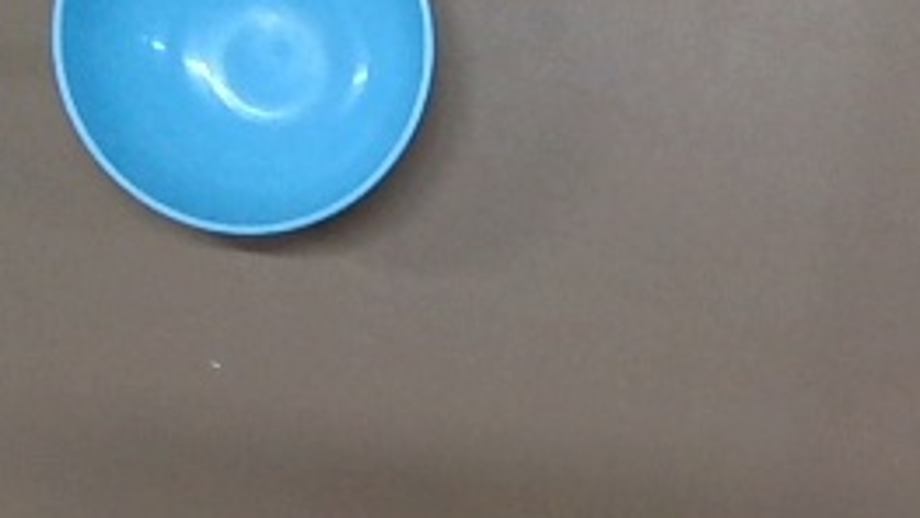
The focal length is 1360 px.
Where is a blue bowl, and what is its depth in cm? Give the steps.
Pixel: (239, 26)
Edge pixels: (54, 40), (432, 40)
Apparent size = 432 − 54 = 378 px
Physical size ≈ 13.3 cm
Depth = focal length × physical size ÷ apparent size = 1360 × 13.3 ÷ 378 = 47.9 cm
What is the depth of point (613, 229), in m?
0.540
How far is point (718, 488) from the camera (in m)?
0.555
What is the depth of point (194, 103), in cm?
51.5
